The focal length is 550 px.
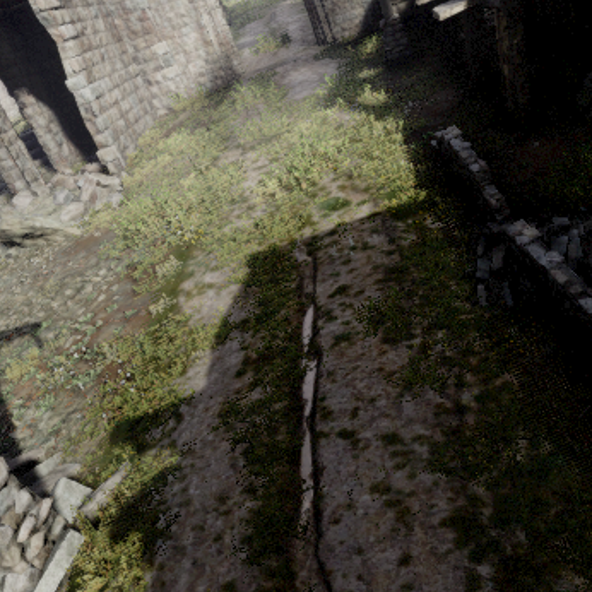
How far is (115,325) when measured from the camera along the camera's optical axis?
9.09m

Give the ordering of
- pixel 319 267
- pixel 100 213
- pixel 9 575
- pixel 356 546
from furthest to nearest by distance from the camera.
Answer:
1. pixel 100 213
2. pixel 319 267
3. pixel 9 575
4. pixel 356 546

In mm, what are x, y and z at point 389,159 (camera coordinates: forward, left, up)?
(10171, -1789, 2628)

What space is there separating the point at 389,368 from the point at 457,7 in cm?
652

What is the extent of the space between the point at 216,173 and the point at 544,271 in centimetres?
871

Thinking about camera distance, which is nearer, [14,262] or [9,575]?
[9,575]

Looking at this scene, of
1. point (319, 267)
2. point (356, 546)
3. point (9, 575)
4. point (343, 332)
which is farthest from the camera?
point (319, 267)

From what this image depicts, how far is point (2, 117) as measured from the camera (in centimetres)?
1601

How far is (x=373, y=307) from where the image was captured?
684 centimetres

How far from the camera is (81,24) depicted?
50.5ft

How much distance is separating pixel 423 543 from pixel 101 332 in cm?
633

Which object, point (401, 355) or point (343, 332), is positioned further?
point (343, 332)

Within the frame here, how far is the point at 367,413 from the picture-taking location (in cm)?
568

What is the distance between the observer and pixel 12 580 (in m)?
5.34

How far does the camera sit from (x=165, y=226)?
11231 mm

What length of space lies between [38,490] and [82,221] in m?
8.20

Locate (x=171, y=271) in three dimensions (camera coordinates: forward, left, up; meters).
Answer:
(9.68, 2.17, 0.49)

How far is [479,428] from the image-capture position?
195 inches

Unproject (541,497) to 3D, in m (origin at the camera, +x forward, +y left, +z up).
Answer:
(4.38, -1.89, -1.51)

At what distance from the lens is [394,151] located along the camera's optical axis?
10263mm

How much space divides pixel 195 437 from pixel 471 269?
151 inches

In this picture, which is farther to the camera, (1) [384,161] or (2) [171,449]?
(1) [384,161]

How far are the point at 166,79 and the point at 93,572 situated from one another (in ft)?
56.7
